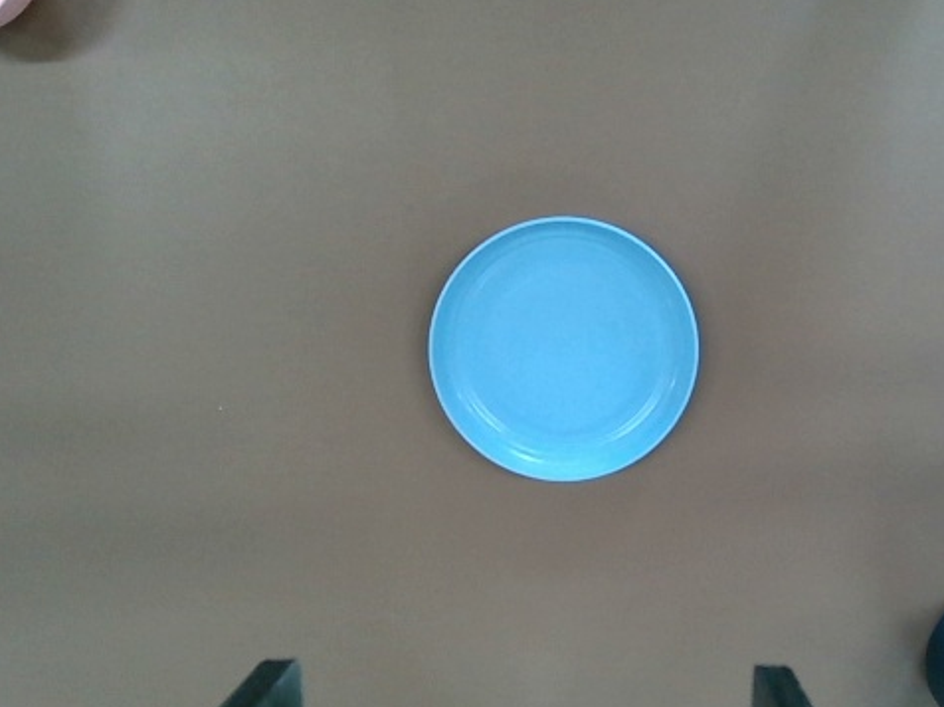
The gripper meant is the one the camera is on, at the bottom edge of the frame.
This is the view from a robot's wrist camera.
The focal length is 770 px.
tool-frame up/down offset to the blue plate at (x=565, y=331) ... up by 0.07 metres
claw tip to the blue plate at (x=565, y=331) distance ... 0.43 metres
